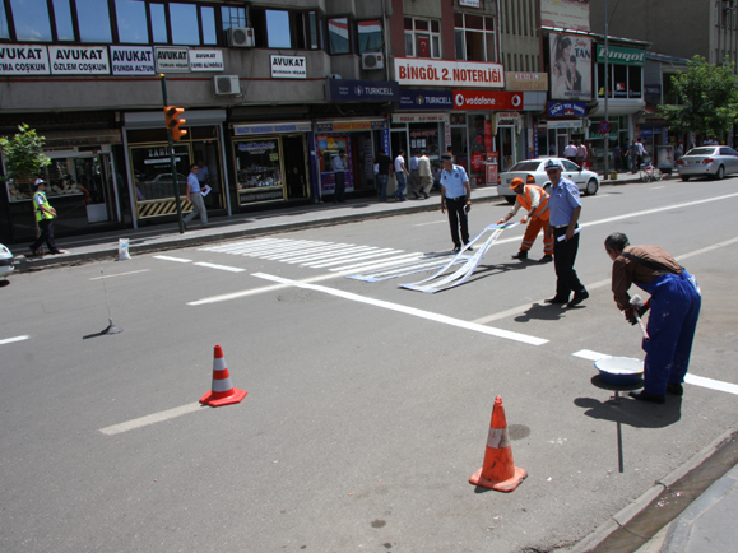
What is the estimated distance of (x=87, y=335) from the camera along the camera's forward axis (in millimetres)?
7975

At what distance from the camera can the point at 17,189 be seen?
60.3 ft

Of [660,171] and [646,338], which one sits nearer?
[646,338]

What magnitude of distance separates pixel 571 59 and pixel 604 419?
33.9 meters

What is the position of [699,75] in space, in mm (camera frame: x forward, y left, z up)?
(35777, -18959, 11530)

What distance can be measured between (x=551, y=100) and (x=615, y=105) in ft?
21.4

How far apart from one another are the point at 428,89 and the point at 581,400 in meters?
23.4

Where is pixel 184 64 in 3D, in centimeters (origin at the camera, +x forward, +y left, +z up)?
(1953, 566, 651)

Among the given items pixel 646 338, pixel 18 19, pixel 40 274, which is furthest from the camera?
pixel 18 19

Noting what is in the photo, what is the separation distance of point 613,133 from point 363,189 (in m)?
20.7

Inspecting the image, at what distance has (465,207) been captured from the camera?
11965 millimetres

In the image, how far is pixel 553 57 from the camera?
33632 mm

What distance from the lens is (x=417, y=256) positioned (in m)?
12.1

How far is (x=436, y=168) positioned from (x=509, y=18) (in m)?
9.65

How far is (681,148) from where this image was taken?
40958 millimetres

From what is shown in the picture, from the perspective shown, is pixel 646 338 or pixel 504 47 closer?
pixel 646 338

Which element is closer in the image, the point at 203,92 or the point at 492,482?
the point at 492,482

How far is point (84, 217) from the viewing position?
19.7 metres

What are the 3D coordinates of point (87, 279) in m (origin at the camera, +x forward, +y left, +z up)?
(12.45, 5.48, -0.06)

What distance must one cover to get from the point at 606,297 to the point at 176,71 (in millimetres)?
15661

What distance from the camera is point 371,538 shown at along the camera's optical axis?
3.45m

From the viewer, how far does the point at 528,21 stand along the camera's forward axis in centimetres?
3230

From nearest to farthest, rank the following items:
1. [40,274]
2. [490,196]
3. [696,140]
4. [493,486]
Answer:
[493,486], [40,274], [490,196], [696,140]
